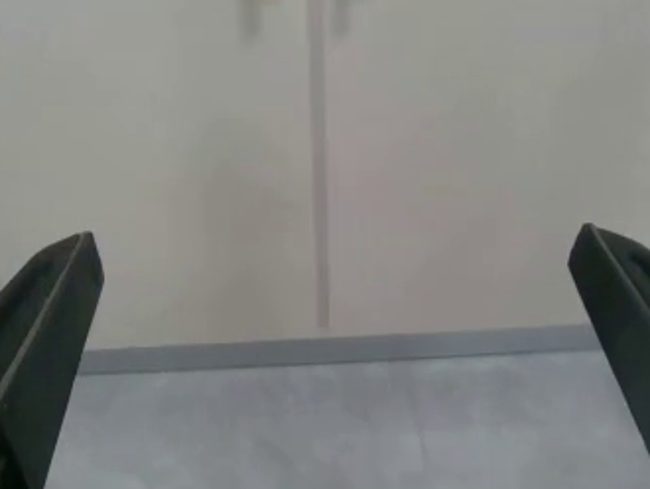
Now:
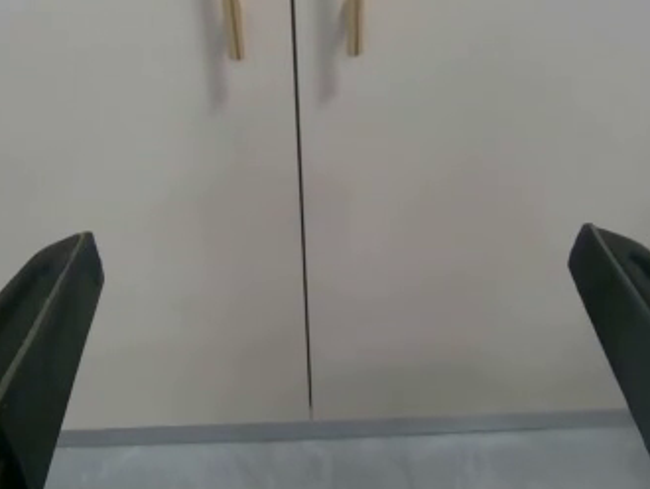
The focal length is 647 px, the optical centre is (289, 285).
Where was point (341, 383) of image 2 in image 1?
[351, 300]
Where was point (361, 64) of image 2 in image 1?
[370, 3]
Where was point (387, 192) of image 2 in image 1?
[390, 117]
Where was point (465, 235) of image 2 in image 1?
[457, 156]
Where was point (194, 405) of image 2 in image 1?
[222, 322]
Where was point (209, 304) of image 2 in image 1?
[238, 223]
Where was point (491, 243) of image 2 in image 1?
[479, 164]
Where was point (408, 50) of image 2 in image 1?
out of view
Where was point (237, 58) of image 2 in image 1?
out of view
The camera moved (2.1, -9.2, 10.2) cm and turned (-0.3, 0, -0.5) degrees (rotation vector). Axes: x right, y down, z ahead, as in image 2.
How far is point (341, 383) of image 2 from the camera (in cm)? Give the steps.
Match in image 1: (351, 300)
Lens distortion: small
Without the rotation = (351, 300) rotated by (0.3, 0, 0.5) degrees = (351, 297)
Parallax in y = 297 - 383 = -86 px
Pixels from centre = 297 - 285 = 12 px
Depth = (focal length * move down - pixels from centre * move ahead) / parallax = (647 * (-9.2) - 12 * 10.2) / (-86) = (-5952.4 - 122.4) / (-86) = -6074.8 / (-86) = 70.6 cm
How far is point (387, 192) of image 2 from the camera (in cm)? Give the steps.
Match in image 1: (390, 117)
Lens distortion: small
Without the rotation = (390, 117) rotated by (0.3, 0, 0.5) degrees = (392, 114)
Parallax in y = 114 - 192 = -78 px
Pixels from centre = 114 - 285 = -171 px
Depth = (focal length * move down - pixels from centre * move ahead) / parallax = (647 * (-9.2) - (-171) * 10.2) / (-78) = (-5952.4 - (-1744.2)) / (-78) = -4208.2 / (-78) = 54.0 cm
